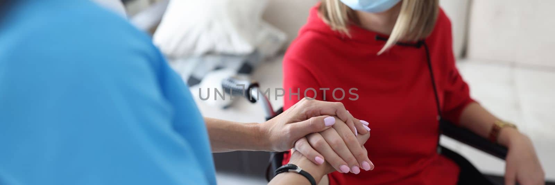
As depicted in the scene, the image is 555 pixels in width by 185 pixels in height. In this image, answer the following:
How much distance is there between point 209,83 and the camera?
136 cm

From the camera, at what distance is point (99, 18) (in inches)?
12.3

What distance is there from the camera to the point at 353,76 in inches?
31.0

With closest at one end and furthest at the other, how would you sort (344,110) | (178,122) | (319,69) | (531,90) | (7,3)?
(7,3) < (178,122) < (344,110) < (319,69) < (531,90)

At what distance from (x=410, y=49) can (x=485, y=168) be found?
613 millimetres

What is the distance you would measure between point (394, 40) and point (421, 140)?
208 millimetres

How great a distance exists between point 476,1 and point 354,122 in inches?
43.0

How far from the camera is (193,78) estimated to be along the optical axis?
4.84ft

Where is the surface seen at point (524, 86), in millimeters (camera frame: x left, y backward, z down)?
(-793, -1418, -19)

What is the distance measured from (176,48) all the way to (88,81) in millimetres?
1275

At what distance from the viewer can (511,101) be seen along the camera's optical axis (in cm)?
136

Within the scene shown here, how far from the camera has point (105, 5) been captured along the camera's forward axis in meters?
0.34

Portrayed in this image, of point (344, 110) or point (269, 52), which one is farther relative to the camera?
point (269, 52)

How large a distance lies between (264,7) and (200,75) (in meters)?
0.35

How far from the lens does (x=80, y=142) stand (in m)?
0.30

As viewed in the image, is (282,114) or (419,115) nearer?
(282,114)

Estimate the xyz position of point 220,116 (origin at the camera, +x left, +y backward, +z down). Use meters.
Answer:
(0.14, -1.09, 0.06)

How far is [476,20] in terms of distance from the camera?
1497 millimetres

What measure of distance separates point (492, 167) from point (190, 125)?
113 centimetres

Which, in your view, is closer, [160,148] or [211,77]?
[160,148]

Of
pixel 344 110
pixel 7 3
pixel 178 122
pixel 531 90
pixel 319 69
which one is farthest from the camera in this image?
pixel 531 90

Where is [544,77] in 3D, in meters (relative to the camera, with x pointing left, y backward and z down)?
(-0.87, -1.45, -0.05)

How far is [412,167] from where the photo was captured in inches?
32.9
